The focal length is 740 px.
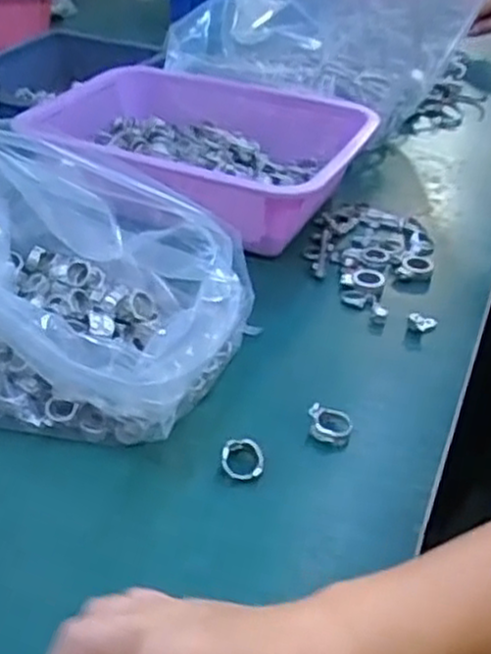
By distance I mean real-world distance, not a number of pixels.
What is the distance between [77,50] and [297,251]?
1.533 feet

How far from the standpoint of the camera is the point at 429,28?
109.2 cm

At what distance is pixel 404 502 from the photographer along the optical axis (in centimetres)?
44.4

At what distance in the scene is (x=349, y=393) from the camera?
51.8cm

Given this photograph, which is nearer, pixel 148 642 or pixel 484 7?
pixel 148 642

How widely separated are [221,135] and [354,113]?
5.01 inches

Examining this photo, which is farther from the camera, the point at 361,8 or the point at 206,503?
the point at 361,8

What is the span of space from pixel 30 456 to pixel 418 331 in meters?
0.304

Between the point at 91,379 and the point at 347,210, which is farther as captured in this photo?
the point at 347,210

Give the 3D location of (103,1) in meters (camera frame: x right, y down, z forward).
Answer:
(-0.256, -0.583, 1.335)

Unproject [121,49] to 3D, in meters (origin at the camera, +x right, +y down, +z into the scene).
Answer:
(-0.157, -0.348, 0.935)

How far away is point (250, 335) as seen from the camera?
0.559m

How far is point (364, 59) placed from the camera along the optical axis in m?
0.898

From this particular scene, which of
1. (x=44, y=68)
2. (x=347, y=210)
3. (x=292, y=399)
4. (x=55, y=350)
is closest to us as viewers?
(x=55, y=350)

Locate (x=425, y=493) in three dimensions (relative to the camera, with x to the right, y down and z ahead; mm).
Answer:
(106, 99, 449)

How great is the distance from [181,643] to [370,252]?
1.446 ft

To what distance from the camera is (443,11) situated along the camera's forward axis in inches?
42.67

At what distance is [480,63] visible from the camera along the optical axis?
104.0 cm

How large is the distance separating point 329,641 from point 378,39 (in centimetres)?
83.8

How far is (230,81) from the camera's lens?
2.550 ft

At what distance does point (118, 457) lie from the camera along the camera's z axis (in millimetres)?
453

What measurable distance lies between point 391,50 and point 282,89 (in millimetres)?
265

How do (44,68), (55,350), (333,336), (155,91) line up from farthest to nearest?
(44,68) > (155,91) > (333,336) > (55,350)
